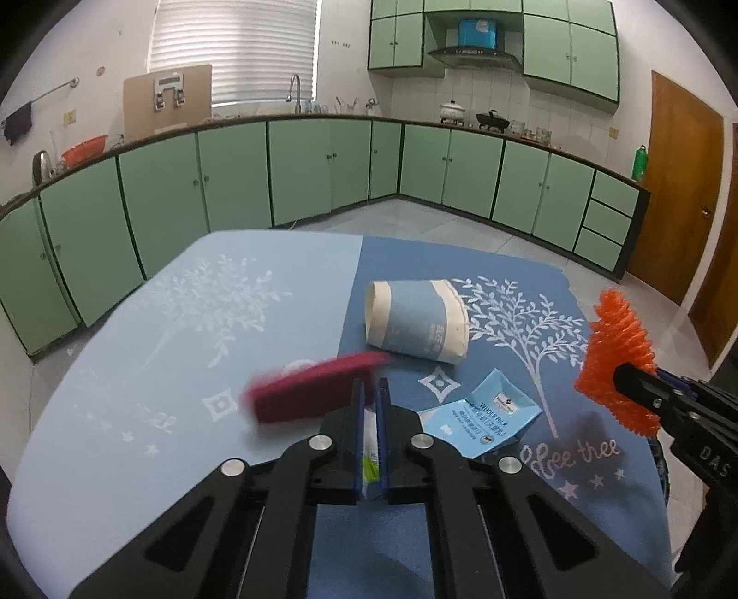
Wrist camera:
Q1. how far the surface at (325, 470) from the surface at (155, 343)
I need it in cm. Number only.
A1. 24.5

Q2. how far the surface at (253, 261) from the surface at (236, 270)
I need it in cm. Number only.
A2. 2.8

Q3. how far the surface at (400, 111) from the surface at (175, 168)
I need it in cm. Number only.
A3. 248.5

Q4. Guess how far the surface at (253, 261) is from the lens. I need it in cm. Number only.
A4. 34.3

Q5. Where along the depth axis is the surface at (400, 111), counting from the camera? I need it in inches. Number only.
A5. 98.8

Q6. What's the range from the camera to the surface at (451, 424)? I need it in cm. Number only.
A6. 16.2

